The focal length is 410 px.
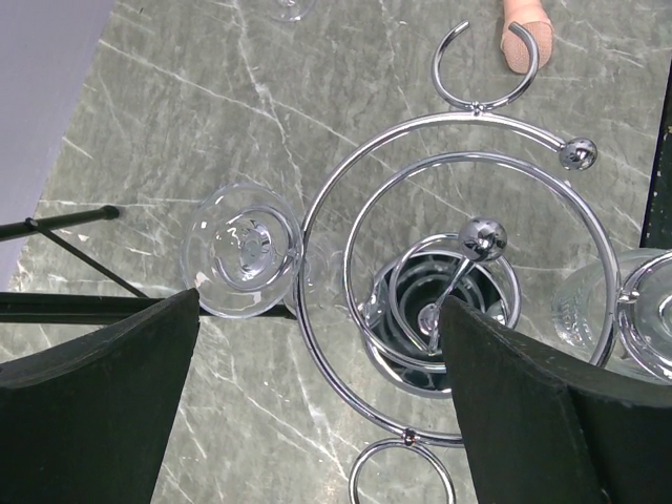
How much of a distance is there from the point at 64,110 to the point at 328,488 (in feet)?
1.92

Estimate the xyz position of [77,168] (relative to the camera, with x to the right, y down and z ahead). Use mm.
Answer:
(-345, -115, 545)

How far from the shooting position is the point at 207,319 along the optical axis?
0.47 m

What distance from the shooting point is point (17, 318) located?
25.4 cm

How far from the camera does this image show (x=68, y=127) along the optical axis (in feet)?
1.84

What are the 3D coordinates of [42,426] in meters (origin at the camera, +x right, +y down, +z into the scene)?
(-0.051, 0.030, 0.071)

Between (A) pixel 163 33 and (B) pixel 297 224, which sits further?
(A) pixel 163 33

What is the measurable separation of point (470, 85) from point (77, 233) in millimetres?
513

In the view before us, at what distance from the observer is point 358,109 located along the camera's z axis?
0.47m

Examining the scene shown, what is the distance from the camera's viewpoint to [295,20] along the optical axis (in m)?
0.51

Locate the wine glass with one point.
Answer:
(244, 247)

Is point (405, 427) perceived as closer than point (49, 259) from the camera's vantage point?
Yes

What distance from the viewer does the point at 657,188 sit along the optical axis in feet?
1.28

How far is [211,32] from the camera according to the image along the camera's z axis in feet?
1.77

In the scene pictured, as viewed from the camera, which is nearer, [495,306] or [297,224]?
[297,224]

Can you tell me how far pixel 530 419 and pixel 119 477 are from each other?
9.3 centimetres

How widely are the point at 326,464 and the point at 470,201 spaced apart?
306 mm

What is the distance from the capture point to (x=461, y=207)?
1.400 ft

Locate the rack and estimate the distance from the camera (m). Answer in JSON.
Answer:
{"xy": [483, 237], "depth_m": 0.118}
